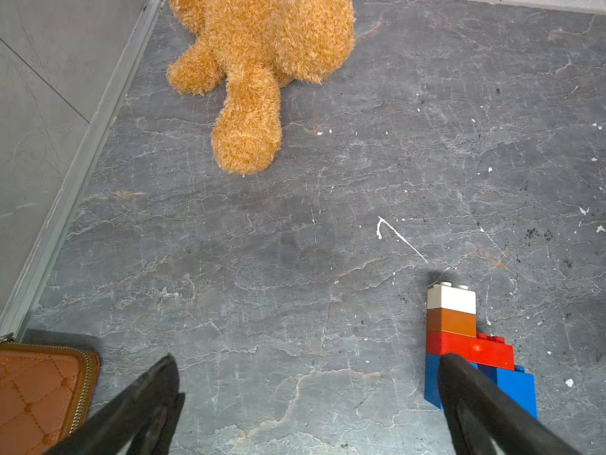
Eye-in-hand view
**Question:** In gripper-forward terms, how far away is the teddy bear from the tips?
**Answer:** The remaining forward travel before the fingers are even with the teddy bear is 191 mm.

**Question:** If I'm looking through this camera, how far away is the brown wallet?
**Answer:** The photo places the brown wallet at a depth of 216 mm.

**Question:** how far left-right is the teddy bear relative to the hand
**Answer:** In the left-right direction, the teddy bear is displaced from the claw by 9 mm to the left.

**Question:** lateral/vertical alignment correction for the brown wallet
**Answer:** The in-plane displacement between the gripper axis and the brown wallet amounts to 237 mm to the left and 128 mm down.

